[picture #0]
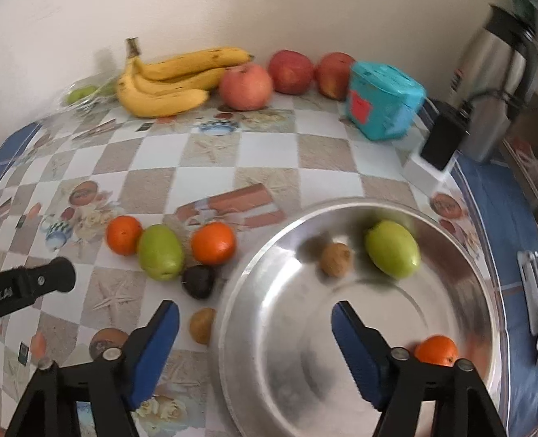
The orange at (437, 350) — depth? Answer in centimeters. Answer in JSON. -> {"estimate_cm": 13.0}
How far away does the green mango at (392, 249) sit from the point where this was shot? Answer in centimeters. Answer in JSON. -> {"estimate_cm": 17.2}
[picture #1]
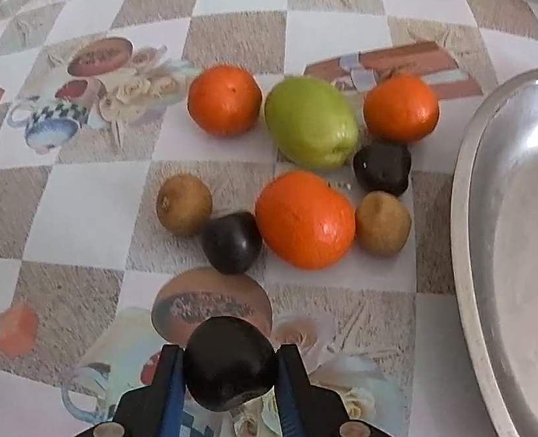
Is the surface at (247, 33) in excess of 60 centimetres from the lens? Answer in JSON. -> {"estimate": false}
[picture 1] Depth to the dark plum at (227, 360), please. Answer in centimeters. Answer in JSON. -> {"estimate_cm": 10.5}
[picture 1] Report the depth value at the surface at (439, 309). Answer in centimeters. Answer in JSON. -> {"estimate_cm": 15.7}
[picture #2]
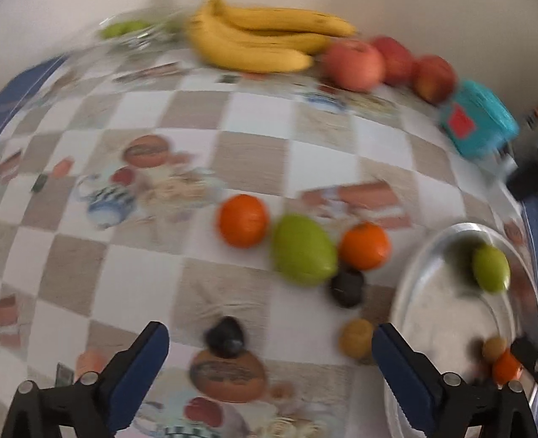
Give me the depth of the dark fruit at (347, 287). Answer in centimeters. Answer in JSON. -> {"estimate_cm": 16.0}
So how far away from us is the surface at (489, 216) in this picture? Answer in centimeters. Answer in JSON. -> {"estimate_cm": 22.8}
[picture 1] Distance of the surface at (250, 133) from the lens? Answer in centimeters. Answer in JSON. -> {"estimate_cm": 20.5}
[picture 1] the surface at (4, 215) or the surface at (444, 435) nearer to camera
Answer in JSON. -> {"estimate": "surface at (444, 435)"}
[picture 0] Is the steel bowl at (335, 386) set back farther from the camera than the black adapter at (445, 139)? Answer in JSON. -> {"estimate": false}
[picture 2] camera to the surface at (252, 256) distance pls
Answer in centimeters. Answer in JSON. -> {"estimate_cm": 18.3}
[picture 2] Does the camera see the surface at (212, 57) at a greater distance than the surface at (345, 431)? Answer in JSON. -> {"estimate": true}
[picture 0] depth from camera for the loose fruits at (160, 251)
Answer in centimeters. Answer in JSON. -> {"estimate_cm": 17.1}
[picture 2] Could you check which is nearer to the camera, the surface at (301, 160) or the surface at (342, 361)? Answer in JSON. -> {"estimate": "surface at (342, 361)"}
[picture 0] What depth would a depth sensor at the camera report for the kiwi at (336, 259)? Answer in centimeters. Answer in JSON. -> {"estimate_cm": 17.9}
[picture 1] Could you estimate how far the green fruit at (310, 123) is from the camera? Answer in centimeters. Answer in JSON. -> {"estimate_cm": 16.6}
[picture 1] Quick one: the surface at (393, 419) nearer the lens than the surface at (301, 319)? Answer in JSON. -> {"estimate": true}
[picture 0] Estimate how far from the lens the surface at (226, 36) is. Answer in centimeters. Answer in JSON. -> {"estimate_cm": 34.5}
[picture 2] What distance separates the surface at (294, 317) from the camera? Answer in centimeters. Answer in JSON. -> {"estimate_cm": 16.6}
